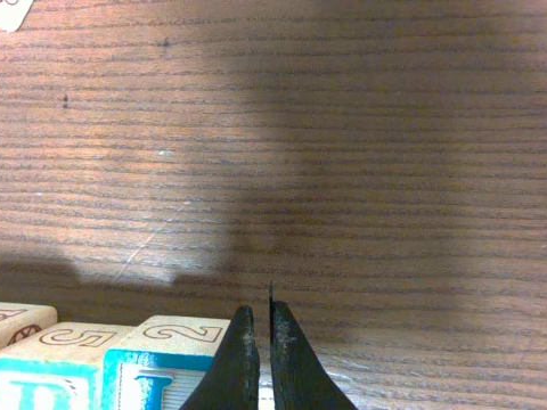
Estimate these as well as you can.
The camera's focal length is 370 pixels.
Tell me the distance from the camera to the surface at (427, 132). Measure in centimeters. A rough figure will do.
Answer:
11
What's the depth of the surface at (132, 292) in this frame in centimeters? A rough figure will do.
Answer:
11
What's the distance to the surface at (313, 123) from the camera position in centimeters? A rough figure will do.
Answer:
11
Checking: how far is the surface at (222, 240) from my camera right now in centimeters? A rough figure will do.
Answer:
11
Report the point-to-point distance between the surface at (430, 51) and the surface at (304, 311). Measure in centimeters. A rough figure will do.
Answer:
9
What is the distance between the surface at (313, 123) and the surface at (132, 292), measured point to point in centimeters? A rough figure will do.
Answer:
8
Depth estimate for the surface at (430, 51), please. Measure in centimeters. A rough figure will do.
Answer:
11
